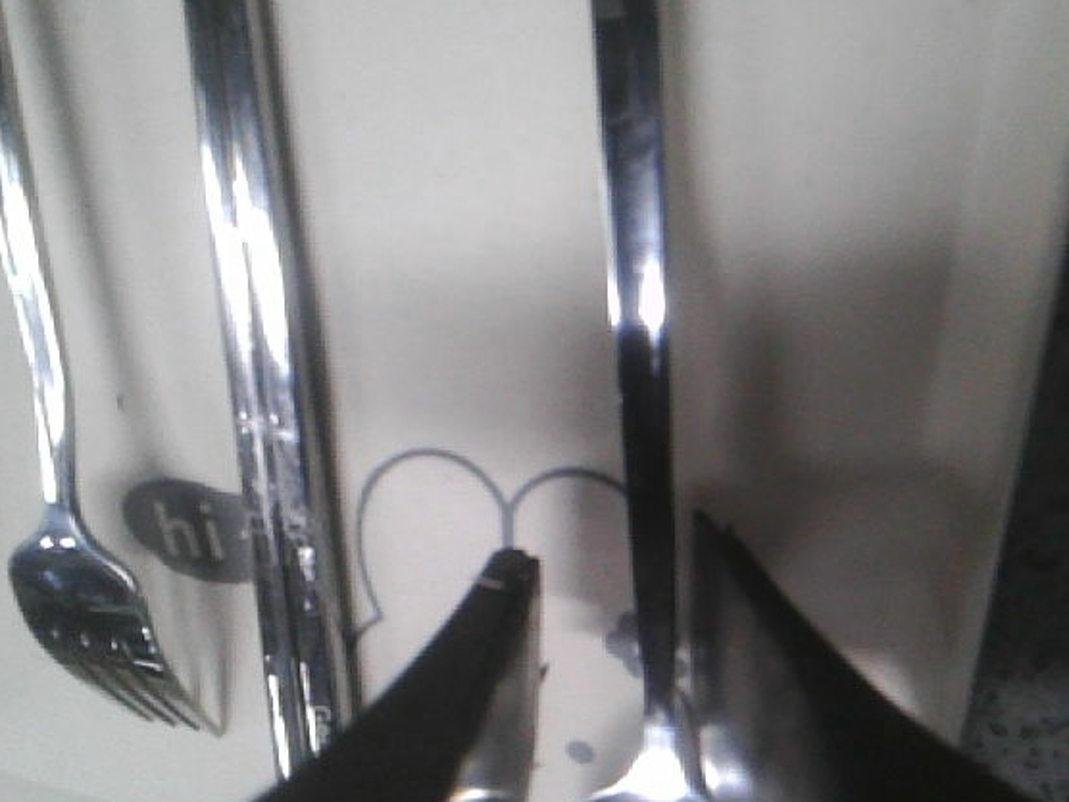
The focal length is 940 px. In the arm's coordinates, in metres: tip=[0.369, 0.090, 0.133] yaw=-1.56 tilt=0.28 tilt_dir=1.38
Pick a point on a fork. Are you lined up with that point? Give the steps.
Fork: pixel (79, 601)
Spot straight below the gripper: (649, 567)
Error right in the picture ≈ -0.088 m
Error up in the picture ≈ -0.012 m
Picture right, in the arm's axes = (cos(yaw), sin(yaw)) = (cos(-1.56), sin(-1.56)) = (0.011, -1.000)
Picture up, in the arm's axes = (-sin(yaw), cos(yaw)) = (1.000, 0.011)
Move = error right × picture right + error up × picture up = -0.088 × (0.011, -1.000) + (-0.012) × (1.000, 0.011) = (-0.013, 0.088) m
Target = tip + move = (0.369, 0.090) + (-0.013, 0.088) = (0.356, 0.178) m
Length of the move = √((-0.013)² + 0.088²) = 0.089 m
Lined up (within 0.02 m)? 0.089 ≥ 0.02, so no
